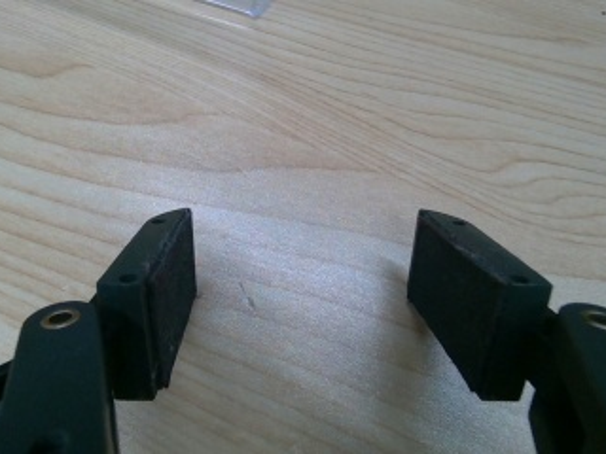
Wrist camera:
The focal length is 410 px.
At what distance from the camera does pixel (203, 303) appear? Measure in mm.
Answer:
It's about 107 mm away.
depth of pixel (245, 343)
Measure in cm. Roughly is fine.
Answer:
The depth is 10 cm.
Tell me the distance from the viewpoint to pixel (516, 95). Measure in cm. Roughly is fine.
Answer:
About 15 cm.
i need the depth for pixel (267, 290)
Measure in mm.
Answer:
Estimated at 110 mm.
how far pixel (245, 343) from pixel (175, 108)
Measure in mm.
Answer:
Looks like 83 mm.
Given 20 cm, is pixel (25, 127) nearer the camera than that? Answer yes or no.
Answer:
yes
